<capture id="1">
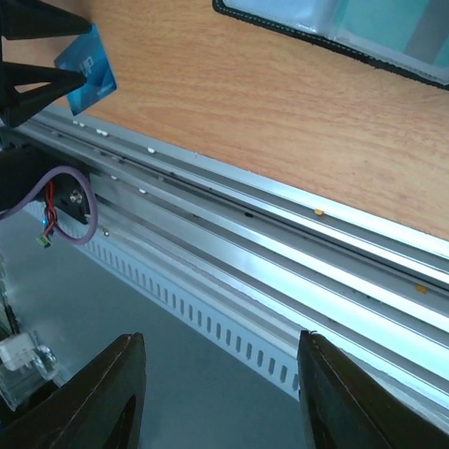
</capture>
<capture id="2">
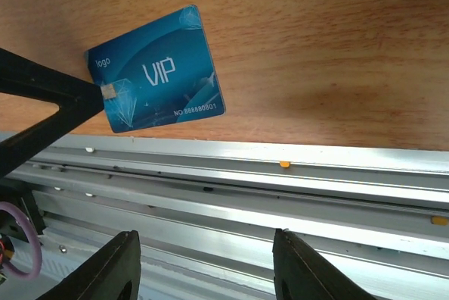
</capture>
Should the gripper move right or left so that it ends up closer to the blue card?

Left.

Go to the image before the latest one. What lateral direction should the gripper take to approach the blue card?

Left.

